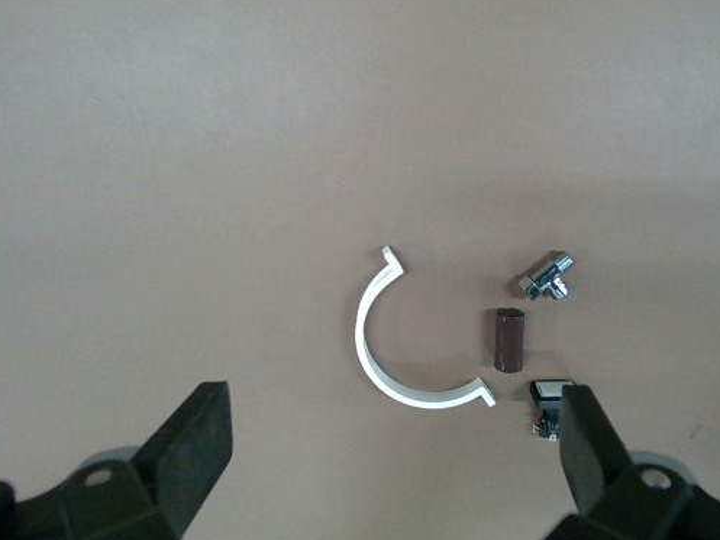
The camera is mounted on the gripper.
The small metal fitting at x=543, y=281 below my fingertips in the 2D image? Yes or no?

no

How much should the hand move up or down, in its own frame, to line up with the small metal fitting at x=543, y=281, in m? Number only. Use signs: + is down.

0.052

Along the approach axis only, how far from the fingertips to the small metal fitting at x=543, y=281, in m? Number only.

0.405

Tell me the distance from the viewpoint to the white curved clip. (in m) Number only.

0.585

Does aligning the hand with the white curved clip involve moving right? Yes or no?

yes

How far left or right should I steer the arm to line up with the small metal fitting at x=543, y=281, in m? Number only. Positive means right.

0.125

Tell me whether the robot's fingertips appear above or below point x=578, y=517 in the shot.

above

